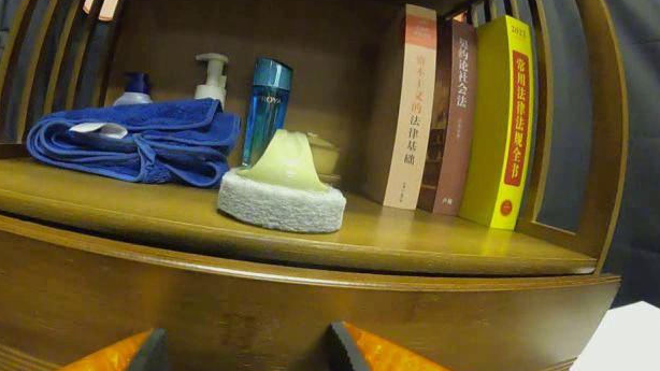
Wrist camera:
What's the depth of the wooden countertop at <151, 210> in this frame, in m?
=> 0.180 metres
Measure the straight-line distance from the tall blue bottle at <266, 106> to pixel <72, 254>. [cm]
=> 38.3 centimetres
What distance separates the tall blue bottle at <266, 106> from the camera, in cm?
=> 46.9 centimetres
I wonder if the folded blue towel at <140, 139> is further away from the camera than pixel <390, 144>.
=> No
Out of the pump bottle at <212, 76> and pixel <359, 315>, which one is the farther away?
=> The pump bottle at <212, 76>
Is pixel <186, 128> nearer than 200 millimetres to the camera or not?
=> No
